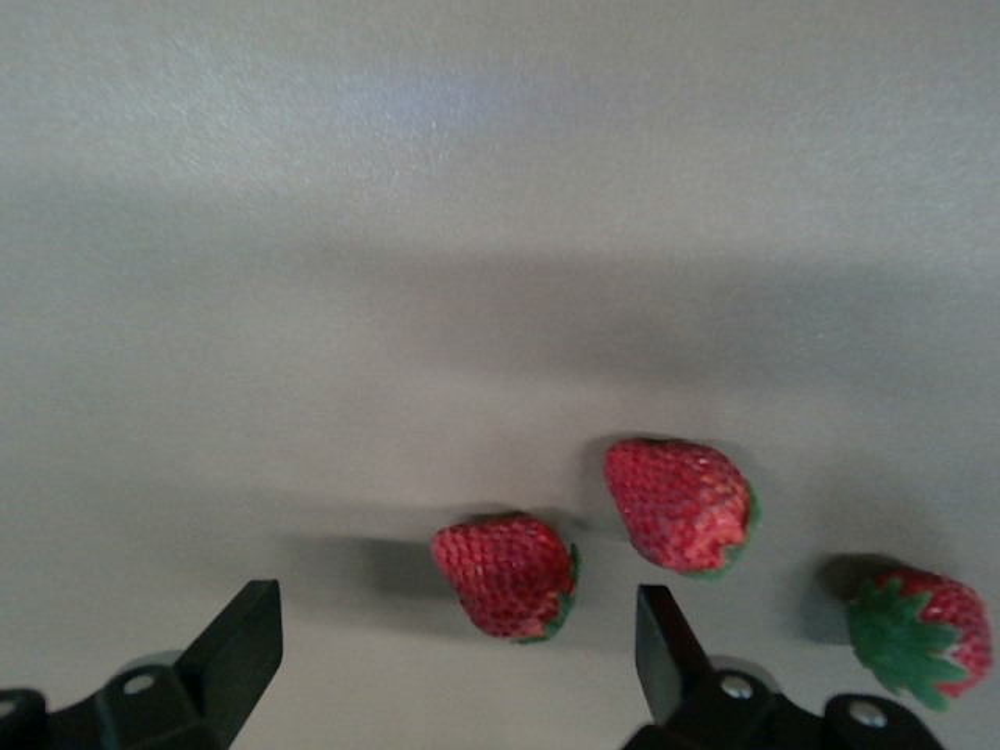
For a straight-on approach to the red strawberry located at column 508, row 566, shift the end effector 1.2 cm right and 1.5 cm up.
